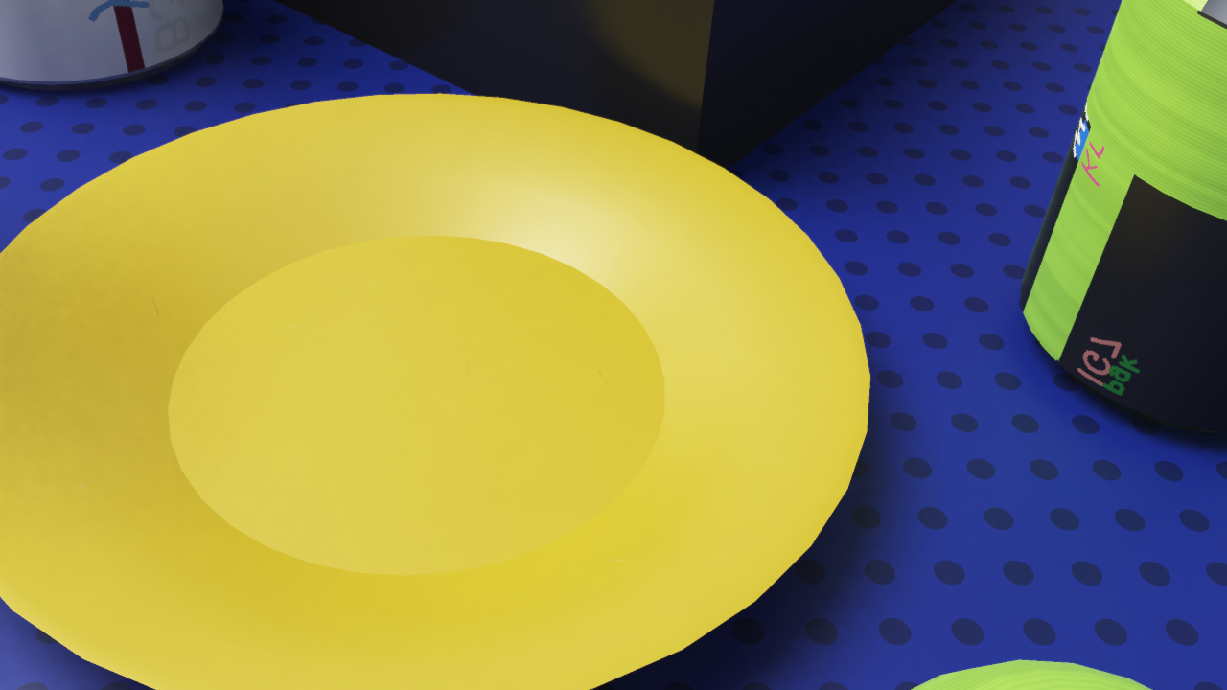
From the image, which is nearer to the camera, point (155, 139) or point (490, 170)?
point (490, 170)

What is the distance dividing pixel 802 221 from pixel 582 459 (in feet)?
0.323

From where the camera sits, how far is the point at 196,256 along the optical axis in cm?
25.1

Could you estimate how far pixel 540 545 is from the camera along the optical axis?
206 mm

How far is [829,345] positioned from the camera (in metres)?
0.229

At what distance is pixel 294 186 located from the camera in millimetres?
268

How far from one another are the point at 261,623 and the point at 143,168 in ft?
0.393

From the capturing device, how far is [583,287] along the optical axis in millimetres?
259

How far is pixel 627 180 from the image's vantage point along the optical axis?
0.273 m

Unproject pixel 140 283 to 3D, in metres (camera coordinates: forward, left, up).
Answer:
(0.242, 0.094, 0.012)

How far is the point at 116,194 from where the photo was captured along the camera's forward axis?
252mm

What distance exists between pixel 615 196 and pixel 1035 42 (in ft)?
0.556

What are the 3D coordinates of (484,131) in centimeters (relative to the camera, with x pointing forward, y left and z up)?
(28.2, 3.0, 4.9)

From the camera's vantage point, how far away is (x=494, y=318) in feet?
0.820

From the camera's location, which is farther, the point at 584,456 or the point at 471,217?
the point at 471,217

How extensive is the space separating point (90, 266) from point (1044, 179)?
0.740 feet

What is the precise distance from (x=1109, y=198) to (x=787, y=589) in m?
0.094

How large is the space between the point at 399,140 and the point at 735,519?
5.11 inches

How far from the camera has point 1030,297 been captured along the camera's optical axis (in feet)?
0.836

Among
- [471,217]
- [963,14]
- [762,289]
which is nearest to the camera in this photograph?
[762,289]

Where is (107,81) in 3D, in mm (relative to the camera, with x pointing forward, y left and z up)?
(313, 130, 68)

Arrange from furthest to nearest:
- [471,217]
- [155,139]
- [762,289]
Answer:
[155,139] > [471,217] > [762,289]
